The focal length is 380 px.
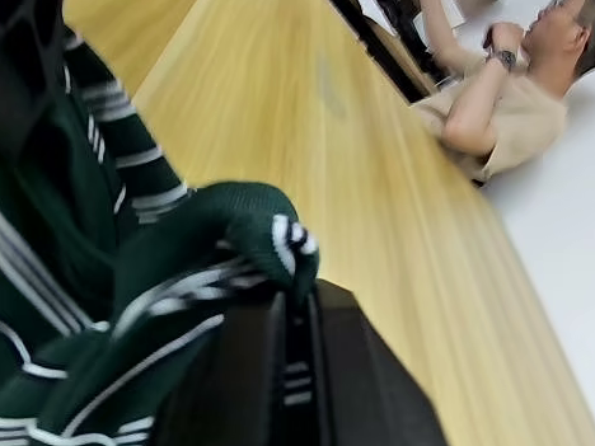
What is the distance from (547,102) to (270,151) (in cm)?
83.8

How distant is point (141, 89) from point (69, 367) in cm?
18.5

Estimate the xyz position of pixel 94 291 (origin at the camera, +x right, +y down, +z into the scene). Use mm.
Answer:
(-63, 22, 120)

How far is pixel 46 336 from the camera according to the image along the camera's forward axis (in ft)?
0.377

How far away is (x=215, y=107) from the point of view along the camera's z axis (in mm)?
293

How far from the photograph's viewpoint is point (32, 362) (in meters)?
0.110

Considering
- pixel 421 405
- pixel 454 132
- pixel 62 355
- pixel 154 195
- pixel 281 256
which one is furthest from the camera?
pixel 454 132

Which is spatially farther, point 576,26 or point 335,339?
point 576,26

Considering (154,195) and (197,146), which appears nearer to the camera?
(154,195)

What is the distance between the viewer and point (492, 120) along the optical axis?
87.9cm

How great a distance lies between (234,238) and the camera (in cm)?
8.7

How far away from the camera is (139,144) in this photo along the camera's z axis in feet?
0.586

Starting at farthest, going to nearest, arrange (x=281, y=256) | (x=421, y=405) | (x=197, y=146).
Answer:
(x=197, y=146)
(x=281, y=256)
(x=421, y=405)

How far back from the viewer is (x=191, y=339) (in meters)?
0.095

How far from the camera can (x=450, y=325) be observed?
0.399 metres

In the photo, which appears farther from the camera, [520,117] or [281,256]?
[520,117]

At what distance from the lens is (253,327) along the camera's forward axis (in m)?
0.071

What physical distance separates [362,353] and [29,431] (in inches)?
3.78

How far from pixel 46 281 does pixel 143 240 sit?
0.133 ft

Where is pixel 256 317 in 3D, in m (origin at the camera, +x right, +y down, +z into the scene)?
(-0.008, 0.018, 0.074)

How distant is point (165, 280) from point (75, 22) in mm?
206

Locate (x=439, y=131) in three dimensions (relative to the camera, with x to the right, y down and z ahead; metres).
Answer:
(0.322, -0.206, 0.895)

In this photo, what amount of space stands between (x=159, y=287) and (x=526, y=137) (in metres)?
0.973
